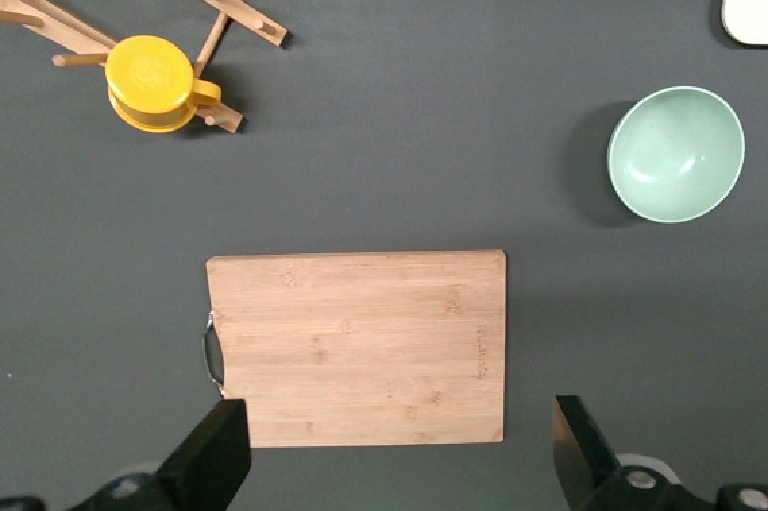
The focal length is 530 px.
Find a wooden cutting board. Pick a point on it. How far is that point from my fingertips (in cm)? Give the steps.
Where the fingertips would meet: pixel (403, 431), depth ≈ 16.4 cm
Wooden cutting board: pixel (355, 348), depth ≈ 60.0 cm
Ahead = object depth - fingertip depth = 60.0 - 16.4 = 43.6 cm
Right of the fingertips ≈ -8.2 cm
Down from the fingertips ≈ 7.0 cm
Distance = sqrt(ahead^2 + right^2 + down^2) = sqrt(43.6^2 + (-8.2)^2 + 7.0^2) = 44.9 cm
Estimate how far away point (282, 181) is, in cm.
56.7
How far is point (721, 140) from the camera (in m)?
0.52
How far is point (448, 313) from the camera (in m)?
0.59
